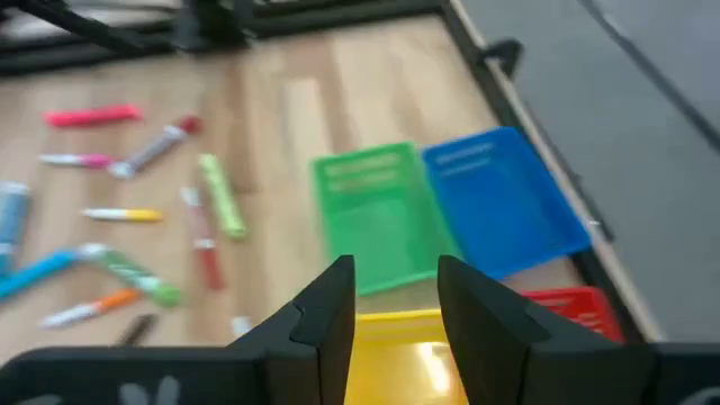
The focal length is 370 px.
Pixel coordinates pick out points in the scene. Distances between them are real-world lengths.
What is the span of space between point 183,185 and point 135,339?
0.590ft

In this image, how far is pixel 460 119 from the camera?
0.488 m

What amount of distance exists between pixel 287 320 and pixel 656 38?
257.5cm

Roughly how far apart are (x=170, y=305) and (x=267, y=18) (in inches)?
18.03

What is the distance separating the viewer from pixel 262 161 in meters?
0.458

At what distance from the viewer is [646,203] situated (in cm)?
138.1

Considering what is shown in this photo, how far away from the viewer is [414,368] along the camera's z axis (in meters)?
0.332

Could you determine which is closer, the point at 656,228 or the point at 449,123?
the point at 449,123

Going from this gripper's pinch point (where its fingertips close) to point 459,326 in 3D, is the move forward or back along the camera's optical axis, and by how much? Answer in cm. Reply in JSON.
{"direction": "back", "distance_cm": 2.2}

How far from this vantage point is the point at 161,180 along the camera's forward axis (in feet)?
1.465

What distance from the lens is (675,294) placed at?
1.193 metres

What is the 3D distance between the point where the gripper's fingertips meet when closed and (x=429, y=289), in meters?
0.278

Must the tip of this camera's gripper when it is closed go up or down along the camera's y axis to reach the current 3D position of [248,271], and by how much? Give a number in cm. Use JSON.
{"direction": "down", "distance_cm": 5.2}

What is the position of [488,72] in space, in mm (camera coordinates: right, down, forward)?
(183, -189, 519)

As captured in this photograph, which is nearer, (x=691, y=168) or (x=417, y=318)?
(x=417, y=318)

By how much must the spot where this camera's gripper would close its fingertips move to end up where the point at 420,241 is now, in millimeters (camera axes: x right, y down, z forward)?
(53, 21, 286)

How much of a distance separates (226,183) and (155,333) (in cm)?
17.9

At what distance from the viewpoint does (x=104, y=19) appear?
1.928 feet

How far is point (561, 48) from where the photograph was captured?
1872 mm

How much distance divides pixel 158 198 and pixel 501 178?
409mm

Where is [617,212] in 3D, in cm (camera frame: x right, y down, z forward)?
(96.5, 2.6, 136.4)

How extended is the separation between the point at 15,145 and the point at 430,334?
1.892 ft

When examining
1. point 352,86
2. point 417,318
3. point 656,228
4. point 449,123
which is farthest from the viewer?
point 656,228

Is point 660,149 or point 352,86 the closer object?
point 352,86

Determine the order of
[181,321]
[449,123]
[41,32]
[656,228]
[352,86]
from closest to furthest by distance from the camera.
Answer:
1. [181,321]
2. [449,123]
3. [352,86]
4. [41,32]
5. [656,228]

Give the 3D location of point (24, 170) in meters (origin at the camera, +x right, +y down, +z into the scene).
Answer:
(-0.427, -0.044, 0.458)

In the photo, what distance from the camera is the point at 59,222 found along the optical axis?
41.9 centimetres
